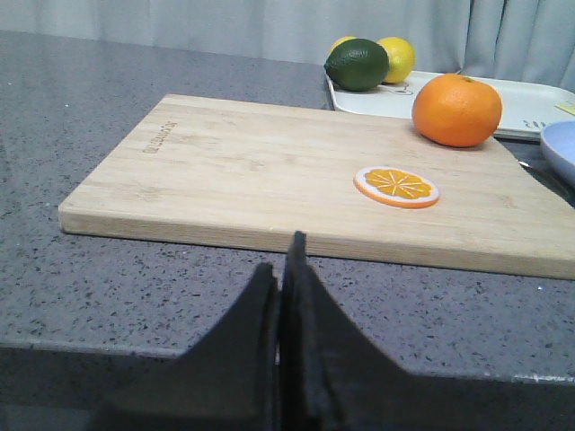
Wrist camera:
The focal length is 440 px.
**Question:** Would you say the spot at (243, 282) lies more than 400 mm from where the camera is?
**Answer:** no

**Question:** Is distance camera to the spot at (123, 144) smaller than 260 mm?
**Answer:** no

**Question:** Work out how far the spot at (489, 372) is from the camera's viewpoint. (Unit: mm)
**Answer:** 194

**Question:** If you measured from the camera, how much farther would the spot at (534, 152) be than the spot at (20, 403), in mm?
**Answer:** 277

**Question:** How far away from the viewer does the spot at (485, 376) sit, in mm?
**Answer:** 192

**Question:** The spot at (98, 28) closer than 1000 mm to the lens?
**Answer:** yes

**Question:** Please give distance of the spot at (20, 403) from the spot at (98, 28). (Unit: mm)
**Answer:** 681

